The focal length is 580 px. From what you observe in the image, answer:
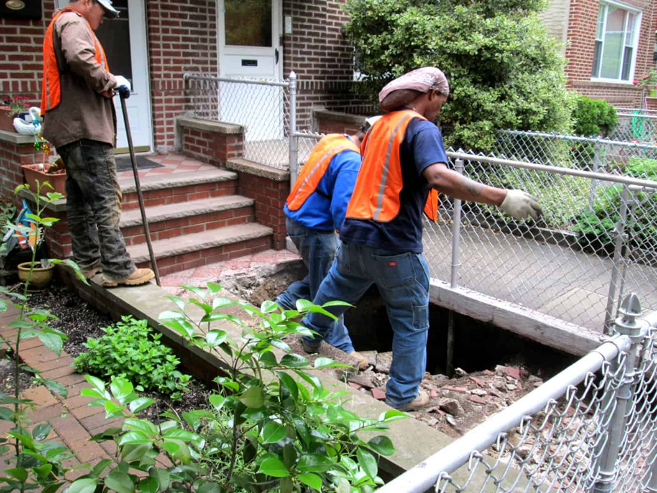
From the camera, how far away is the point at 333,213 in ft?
12.7

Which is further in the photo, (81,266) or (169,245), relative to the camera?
(169,245)

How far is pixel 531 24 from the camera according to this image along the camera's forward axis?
7578 mm

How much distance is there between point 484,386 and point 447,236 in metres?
2.68

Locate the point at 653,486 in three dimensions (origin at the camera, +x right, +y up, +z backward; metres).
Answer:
(1.21, -0.89, -2.18)

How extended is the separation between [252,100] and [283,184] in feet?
8.83

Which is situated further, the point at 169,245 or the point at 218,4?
the point at 218,4

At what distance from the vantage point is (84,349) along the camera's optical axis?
3.92 meters

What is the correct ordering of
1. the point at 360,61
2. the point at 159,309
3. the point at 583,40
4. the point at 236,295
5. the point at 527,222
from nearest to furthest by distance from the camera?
the point at 159,309, the point at 236,295, the point at 527,222, the point at 360,61, the point at 583,40

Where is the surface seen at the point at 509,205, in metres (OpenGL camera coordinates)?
(0.86, 0.20, -2.78)

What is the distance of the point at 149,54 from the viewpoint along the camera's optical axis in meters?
7.13

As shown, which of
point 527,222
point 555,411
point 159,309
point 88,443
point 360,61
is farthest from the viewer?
point 360,61

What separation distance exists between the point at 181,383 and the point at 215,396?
1975 mm

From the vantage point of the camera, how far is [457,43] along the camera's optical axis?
7117 millimetres

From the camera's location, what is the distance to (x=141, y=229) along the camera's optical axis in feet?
17.5

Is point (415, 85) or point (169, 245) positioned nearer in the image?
point (415, 85)

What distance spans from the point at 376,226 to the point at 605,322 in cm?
202

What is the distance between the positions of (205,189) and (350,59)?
175 inches

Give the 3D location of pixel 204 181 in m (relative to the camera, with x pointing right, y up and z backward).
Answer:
(-1.28, 0.68, -6.07)

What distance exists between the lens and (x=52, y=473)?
5.45 feet

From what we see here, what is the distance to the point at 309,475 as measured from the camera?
1.31m

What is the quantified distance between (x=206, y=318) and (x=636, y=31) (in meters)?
18.0

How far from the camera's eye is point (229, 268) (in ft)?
18.3
